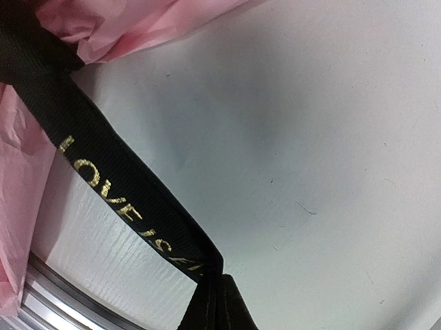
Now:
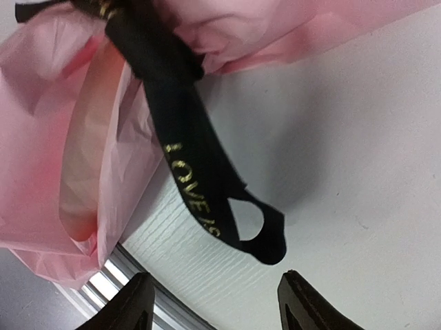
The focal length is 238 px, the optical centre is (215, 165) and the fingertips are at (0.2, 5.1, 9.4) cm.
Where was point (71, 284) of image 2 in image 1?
[1, 313]
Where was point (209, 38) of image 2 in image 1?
[76, 22]
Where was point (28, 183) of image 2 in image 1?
out of view
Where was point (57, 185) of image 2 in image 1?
out of view
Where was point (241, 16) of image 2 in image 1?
out of view
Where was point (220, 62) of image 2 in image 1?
[101, 48]
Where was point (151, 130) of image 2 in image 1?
[19, 138]
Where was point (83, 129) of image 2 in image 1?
out of view
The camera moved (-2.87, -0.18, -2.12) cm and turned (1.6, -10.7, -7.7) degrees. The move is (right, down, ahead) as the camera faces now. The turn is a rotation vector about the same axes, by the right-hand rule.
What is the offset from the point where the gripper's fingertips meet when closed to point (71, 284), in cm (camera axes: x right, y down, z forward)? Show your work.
In image 1: (1, 313)
Lens distortion: too large to triangulate
Depth by eye ≈ 13.6 cm
Right of the camera ≈ -10.5 cm
Down from the camera ≈ 8.7 cm
From the fingertips = (right, down, depth) − fingertips = (-10.5, 8.7, 13.6) − (0.2, 5.1, 9.4) = (-10.7, 3.6, 4.2) cm
Between the fingers? no
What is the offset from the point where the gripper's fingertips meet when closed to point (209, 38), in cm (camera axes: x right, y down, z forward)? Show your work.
In image 1: (76, 22)
Lens distortion: too large to triangulate
Depth by eye ≈ 9.7 cm
Right of the camera ≈ -0.3 cm
Down from the camera ≈ -5.7 cm
From the fingertips = (right, down, depth) − fingertips = (-0.3, -5.7, 9.7) − (0.2, 5.1, 9.4) = (-0.5, -10.8, 0.3) cm
Between the fingers? no
